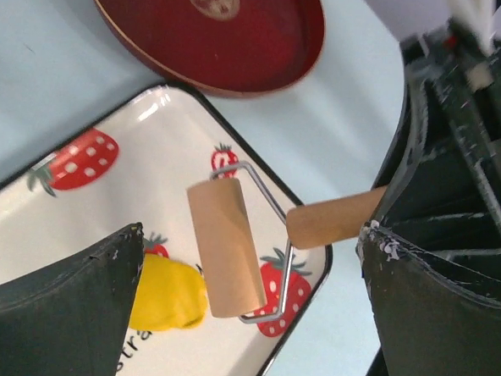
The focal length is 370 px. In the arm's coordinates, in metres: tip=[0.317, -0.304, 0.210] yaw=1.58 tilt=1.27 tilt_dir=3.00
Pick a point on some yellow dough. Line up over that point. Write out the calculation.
Yellow dough: pixel (171, 299)
Where the gripper would land: (157, 280)
Error right in the picture ≈ 0.014 m
Error up in the picture ≈ -0.014 m
Picture right, in the arm's axes = (cos(yaw), sin(yaw)) = (cos(1.58), sin(1.58)) = (-0.009, 1.000)
Picture up, in the arm's axes = (-sin(yaw), cos(yaw)) = (-1.000, -0.009)
Move = error right × picture right + error up × picture up = 0.014 × (-0.009, 1.000) + (-0.014) × (-1.000, -0.009) = (0.014, 0.014) m
Goal = tip + move = (0.317, -0.304) + (0.014, 0.014) = (0.331, -0.290) m
Distance to move = √(0.014² + 0.014²) = 0.01980 m
Lined up before the move (within 0.02 m)? 0.01980 < 0.02, so yes
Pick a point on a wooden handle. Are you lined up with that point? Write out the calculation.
Wooden handle: pixel (325, 223)
Where the gripper would land: (157, 280)
Error right in the picture ≈ 0.073 m
Error up in the picture ≈ 0.024 m
Picture right, in the arm's axes = (cos(yaw), sin(yaw)) = (cos(1.58), sin(1.58)) = (-0.009, 1.000)
Picture up, in the arm's axes = (-sin(yaw), cos(yaw)) = (-1.000, -0.009)
Move = error right × picture right + error up × picture up = 0.073 × (-0.009, 1.000) + 0.024 × (-1.000, -0.009) = (-0.025, 0.073) m
Goal = tip + move = (0.317, -0.304) + (-0.025, 0.073) = (0.292, -0.231) m
Distance to move = √((-0.025)² + 0.073²) = 0.077 m
Lined up (within 0.02 m)? 0.077 ≥ 0.02, so no
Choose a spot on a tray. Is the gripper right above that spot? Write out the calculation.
Tray: pixel (163, 139)
Where the gripper would land: (157, 280)
Error right in the picture ≈ -0.005 m
Error up in the picture ≈ 0.137 m
Picture right, in the arm's axes = (cos(yaw), sin(yaw)) = (cos(1.58), sin(1.58)) = (-0.009, 1.000)
Picture up, in the arm's axes = (-sin(yaw), cos(yaw)) = (-1.000, -0.009)
Move = error right × picture right + error up × picture up = -0.005 × (-0.009, 1.000) + 0.137 × (-1.000, -0.009) = (-0.137, -0.006) m
Goal = tip + move = (0.317, -0.304) + (-0.137, -0.006) = (0.180, -0.310) m
Distance to move = √((-0.137)² + (-0.006)²) = 0.137 m
Lined up (within 0.02 m)? 0.137 ≥ 0.02, so no
